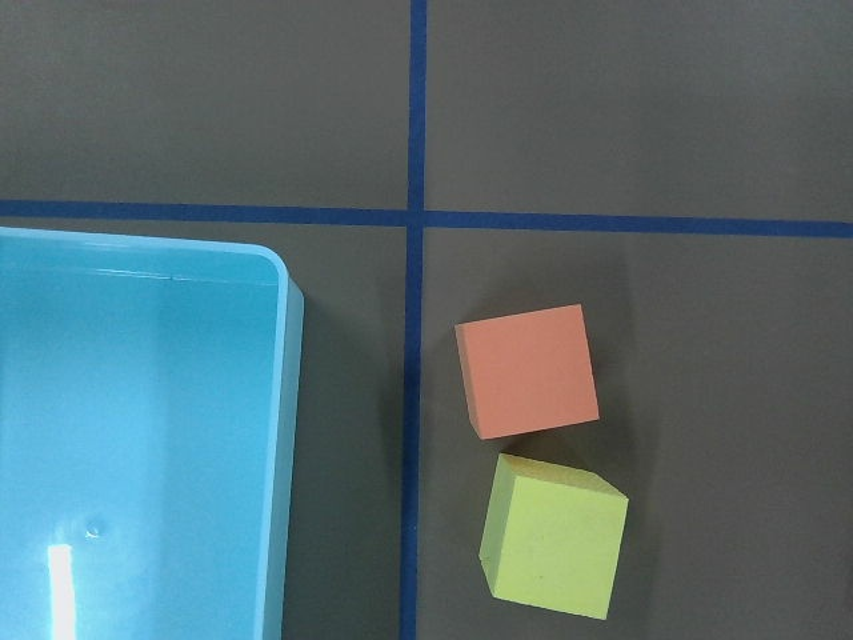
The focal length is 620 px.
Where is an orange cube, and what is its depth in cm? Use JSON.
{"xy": [529, 370], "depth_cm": 32.0}
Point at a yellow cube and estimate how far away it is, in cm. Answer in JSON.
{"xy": [553, 538], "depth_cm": 32.1}
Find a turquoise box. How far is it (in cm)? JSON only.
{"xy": [135, 442], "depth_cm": 37.0}
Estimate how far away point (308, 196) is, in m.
0.375
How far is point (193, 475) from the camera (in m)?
0.371
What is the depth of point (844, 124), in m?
0.384
